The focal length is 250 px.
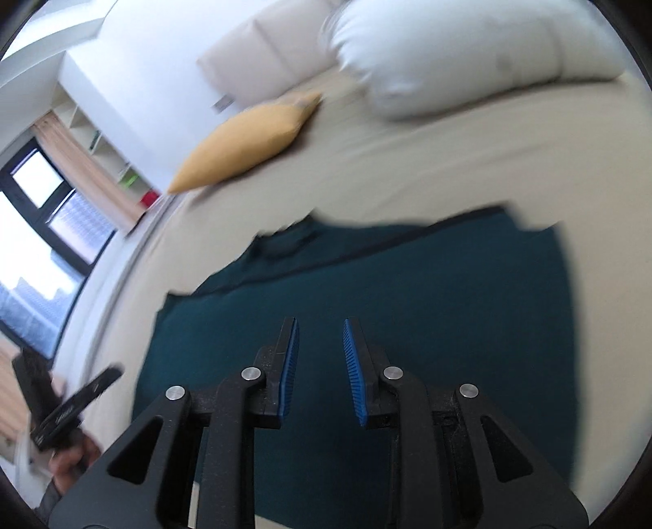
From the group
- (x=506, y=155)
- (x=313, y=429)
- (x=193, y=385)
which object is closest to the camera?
(x=313, y=429)

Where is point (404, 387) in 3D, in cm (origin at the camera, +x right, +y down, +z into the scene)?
(2.6, 3.9, 7.0)

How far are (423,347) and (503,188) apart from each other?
0.150 meters

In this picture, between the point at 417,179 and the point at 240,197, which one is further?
the point at 240,197

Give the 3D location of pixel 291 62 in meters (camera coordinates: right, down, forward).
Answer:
(-0.184, -1.241, 1.175)

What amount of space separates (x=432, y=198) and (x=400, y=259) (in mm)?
69

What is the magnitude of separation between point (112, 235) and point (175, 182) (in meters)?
2.421

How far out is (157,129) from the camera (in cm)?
158.5

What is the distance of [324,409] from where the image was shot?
144 millimetres

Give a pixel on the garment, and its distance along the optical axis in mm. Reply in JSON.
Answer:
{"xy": [448, 285], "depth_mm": 151}

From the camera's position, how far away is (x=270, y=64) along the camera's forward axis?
3.970 feet

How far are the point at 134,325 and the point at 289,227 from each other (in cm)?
41.8

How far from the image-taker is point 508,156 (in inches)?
6.97

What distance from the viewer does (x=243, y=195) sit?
466 millimetres

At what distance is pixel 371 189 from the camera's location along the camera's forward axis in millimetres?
257

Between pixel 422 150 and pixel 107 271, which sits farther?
pixel 107 271

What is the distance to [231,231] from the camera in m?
0.388

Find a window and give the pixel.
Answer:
(36, 228)

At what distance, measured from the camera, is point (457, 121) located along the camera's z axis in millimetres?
247
